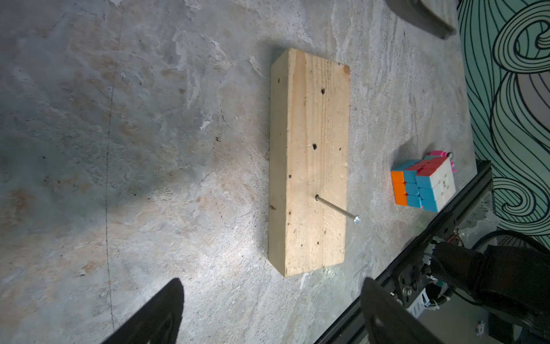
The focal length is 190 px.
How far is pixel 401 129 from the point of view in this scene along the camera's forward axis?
1.040ft

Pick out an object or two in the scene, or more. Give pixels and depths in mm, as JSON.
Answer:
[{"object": "pale wooden block", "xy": [309, 160], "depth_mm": 189}, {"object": "steel nail", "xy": [336, 208], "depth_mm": 170}]

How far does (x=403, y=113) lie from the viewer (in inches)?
12.49

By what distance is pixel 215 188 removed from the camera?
7.50 inches

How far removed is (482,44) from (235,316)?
2.192 ft

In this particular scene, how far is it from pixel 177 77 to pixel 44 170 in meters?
0.12

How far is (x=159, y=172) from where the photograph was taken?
170mm

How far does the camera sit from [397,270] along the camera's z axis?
31.5 cm

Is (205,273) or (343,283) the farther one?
(343,283)

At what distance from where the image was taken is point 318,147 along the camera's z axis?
0.635 feet

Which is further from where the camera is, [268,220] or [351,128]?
[351,128]

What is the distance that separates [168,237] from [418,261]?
1.286 feet

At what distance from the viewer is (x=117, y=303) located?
16.0 cm

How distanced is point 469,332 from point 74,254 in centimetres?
75.9

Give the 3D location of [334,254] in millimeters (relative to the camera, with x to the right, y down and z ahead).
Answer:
(68, 80, 209)

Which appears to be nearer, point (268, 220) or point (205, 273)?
point (205, 273)

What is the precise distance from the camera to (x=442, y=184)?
0.27 m

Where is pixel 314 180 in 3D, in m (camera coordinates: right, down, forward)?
(0.044, 0.005, 0.194)
